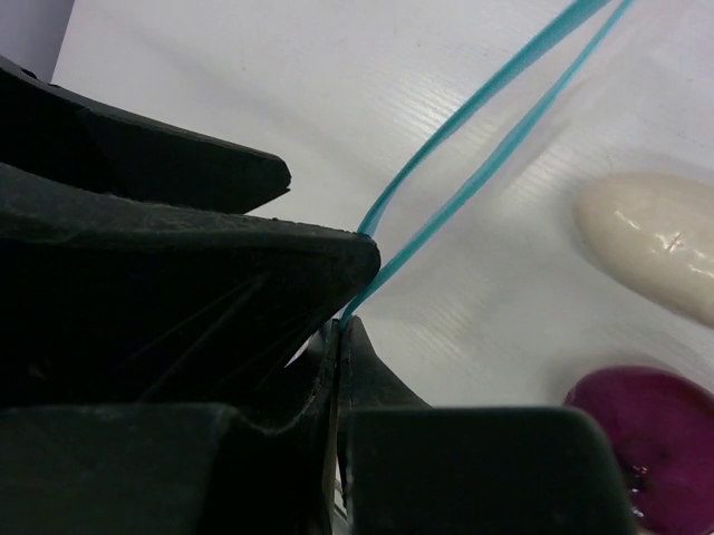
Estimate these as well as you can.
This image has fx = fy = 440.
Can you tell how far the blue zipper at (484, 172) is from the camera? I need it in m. Roughly 0.271 m
